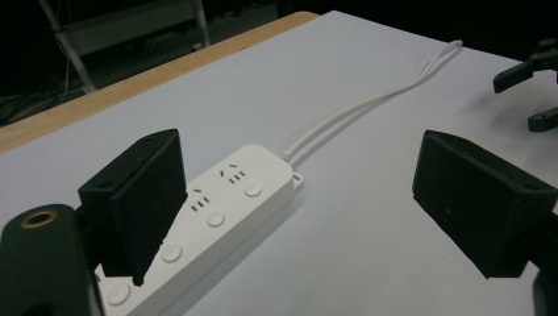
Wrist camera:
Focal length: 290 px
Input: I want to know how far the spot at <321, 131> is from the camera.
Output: Roughly 36.4 cm
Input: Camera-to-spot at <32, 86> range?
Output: Roughly 155.4 cm
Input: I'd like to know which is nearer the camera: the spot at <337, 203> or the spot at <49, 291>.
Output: The spot at <49, 291>
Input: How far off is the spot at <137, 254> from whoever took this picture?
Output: Roughly 7.3 cm
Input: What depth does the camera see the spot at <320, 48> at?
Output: Roughly 53.8 cm
